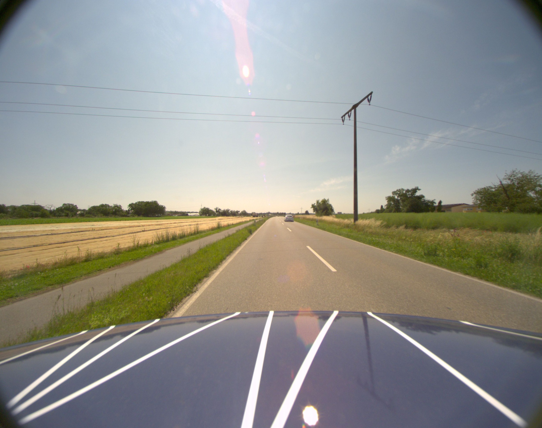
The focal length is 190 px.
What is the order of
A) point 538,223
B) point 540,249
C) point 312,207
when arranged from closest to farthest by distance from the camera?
point 540,249 < point 538,223 < point 312,207

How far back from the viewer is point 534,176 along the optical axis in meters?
33.7

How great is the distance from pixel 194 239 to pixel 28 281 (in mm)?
10095

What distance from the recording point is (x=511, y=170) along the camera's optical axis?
3552 centimetres

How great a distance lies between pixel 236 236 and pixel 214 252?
5586 millimetres

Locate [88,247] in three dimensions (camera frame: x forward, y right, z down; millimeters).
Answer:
(14177, -13699, 2320)

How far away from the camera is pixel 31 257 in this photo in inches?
431

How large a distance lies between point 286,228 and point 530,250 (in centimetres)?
1628

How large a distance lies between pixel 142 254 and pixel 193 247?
123 inches

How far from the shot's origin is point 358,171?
17613 millimetres

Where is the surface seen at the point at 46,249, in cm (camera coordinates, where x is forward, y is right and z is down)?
(1338, -1588, 236)

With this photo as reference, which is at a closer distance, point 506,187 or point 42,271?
point 42,271

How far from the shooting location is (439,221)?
16181 millimetres

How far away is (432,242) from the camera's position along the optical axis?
8721mm

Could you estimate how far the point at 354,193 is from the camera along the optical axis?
17758 millimetres

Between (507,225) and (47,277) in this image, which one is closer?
(47,277)

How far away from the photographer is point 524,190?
1318 inches

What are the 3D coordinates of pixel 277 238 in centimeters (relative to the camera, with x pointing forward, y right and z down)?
(1307, 40, 151)

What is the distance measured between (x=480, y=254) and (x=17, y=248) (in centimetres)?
2624

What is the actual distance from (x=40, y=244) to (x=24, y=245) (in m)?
0.75

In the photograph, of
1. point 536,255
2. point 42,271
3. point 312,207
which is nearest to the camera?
point 536,255

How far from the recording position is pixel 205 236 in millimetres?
18127

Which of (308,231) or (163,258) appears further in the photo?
(308,231)
